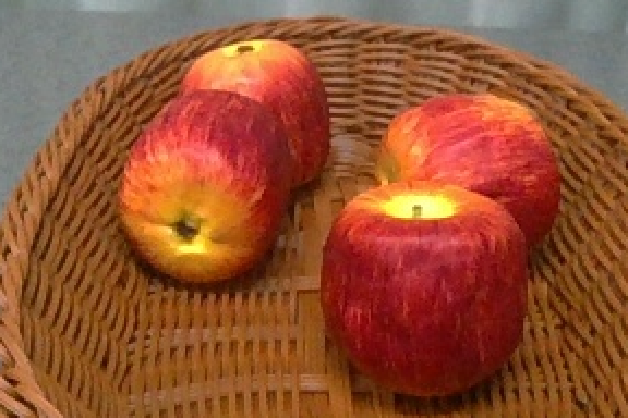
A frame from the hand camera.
**Question:** How wide does the hand have to open to take the red apple seen at [203, 190], in centimetres? Digits only.
**Answer:** 6.3

**Question:** Please report the distance between the lens and the red apple seen at [203, 190]. Measure in centimetres. Digits only.
**Answer:** 31.6

